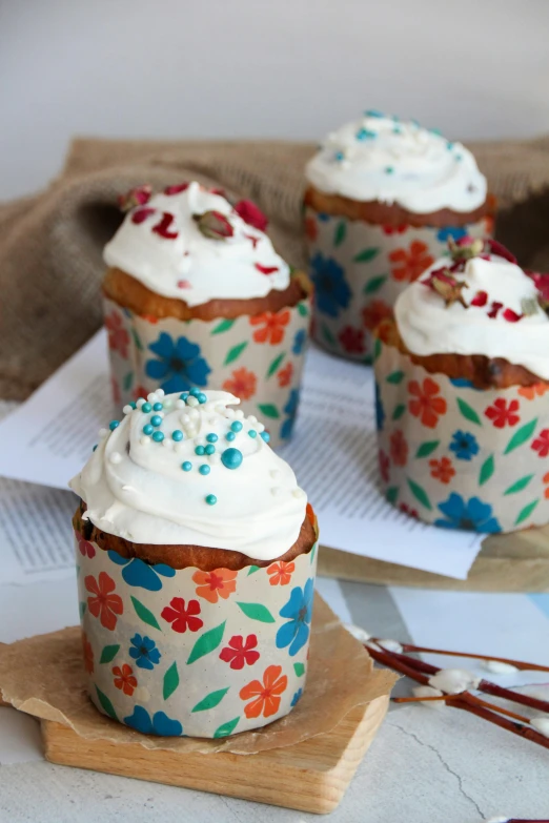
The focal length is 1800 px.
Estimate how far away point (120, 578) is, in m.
0.523
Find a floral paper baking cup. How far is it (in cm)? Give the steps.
Pixel: (194, 642)
Opposite edges: (82, 634), (307, 651)
Size in the image = √((307 − 82)² + (651 − 634)²) = 226 px
Actual size ≈ 6.7 cm
Distance from the camera = focal length × actual size / size in the image = 1800 × 6.7 / 226 = 53.4 cm
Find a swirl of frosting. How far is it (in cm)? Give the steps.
Pixel: (191, 477)
Opposite edges: (90, 456), (305, 505)
Size in the image = √((305 − 90)² + (505 − 456)²) = 221 px
Actual size ≈ 6.4 cm
Distance from the camera = focal length × actual size / size in the image = 1800 × 6.4 / 221 = 52.1 cm
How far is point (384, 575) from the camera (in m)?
0.657
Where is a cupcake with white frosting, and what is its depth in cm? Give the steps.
Pixel: (194, 569)
Opposite edges: (181, 395), (206, 736)
Size in the image = √((206 − 181)² + (736 − 395)²) = 342 px
Actual size ≈ 10.0 cm
Distance from the camera = focal length × actual size / size in the image = 1800 × 10.0 / 342 = 52.6 cm
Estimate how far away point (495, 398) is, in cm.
63.8
